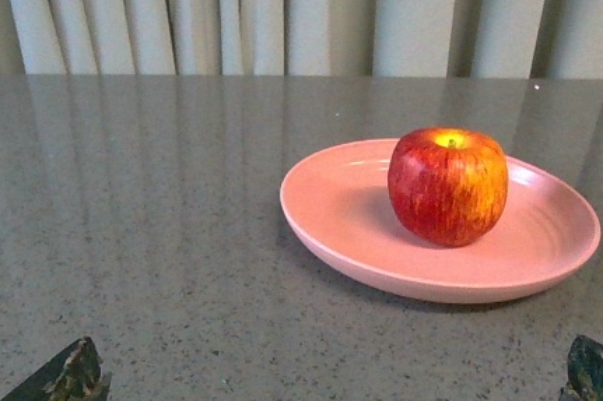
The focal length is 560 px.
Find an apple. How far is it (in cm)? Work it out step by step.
Pixel: (447, 178)
Opposite edges: (388, 187), (507, 187)
Apparent size = 507 - 388 = 119 px
Real size ≈ 6.8 cm
Distance from the camera = focal length · real size / apparent size = 560 · 6.8 / 119 = 32.0 cm
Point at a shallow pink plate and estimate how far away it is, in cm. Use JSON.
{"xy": [335, 199], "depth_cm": 39.3}
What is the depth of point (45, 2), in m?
0.675
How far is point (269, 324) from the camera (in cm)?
28.7
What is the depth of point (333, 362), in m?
0.264
